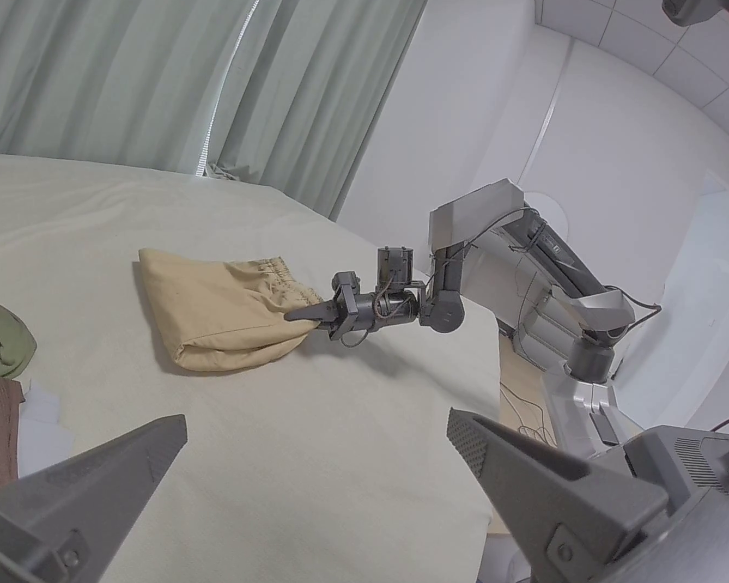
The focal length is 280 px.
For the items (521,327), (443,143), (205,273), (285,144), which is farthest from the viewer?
(521,327)

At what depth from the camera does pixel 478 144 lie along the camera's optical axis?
2.074m

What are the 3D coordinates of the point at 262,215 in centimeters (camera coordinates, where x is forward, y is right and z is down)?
(97.3, -37.1, -28.3)

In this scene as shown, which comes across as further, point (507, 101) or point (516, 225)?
point (507, 101)

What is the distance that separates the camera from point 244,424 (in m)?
0.262

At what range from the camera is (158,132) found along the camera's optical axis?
0.884 m

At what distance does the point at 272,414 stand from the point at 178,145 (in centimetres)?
128.7

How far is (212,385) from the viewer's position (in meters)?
0.280

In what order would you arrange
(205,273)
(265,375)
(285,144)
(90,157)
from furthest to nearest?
(285,144)
(90,157)
(205,273)
(265,375)

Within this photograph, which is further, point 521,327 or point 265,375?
point 521,327

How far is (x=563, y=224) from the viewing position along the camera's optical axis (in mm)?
2363

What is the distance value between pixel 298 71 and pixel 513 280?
7.967 ft

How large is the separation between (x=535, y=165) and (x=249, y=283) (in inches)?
111.75

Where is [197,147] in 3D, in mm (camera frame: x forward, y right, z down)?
(1080, -768, -686)

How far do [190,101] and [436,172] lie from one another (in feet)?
5.909

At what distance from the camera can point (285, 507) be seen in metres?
0.208

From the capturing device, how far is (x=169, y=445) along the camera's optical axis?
0.237 ft

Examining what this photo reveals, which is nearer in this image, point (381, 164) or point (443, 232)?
point (443, 232)

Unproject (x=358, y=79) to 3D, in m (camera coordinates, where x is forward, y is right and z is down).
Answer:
(1.651, 0.013, -1.446)

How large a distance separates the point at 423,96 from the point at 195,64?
5.718 ft

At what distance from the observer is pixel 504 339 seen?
2.573 m

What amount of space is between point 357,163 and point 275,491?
237.6 cm

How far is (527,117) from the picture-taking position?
223.9cm
